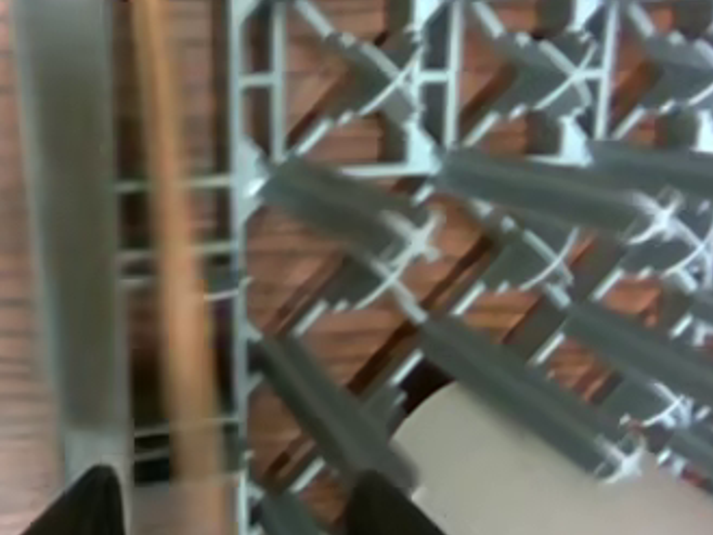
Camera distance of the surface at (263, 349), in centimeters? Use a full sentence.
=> The depth of the surface at (263, 349) is 21.1 cm.
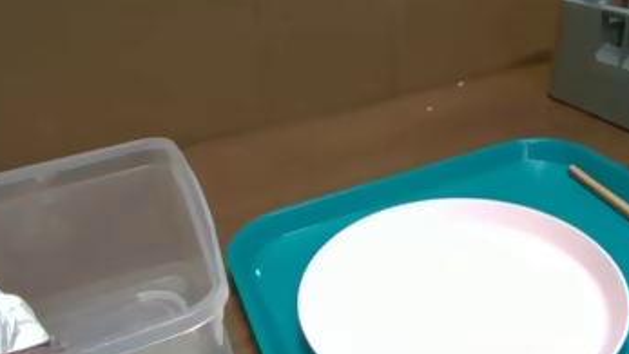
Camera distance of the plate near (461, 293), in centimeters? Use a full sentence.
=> The depth of the plate near (461, 293) is 35.4 cm.
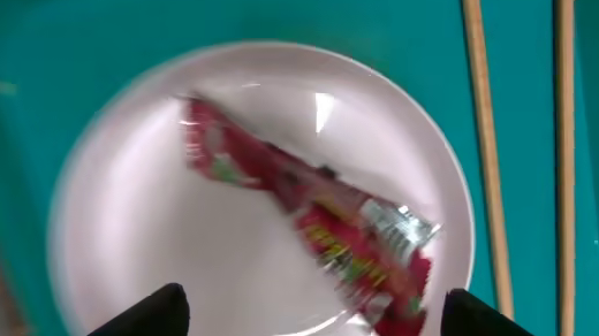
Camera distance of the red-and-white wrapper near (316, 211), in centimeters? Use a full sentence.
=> The depth of the red-and-white wrapper near (316, 211) is 15.0 cm.
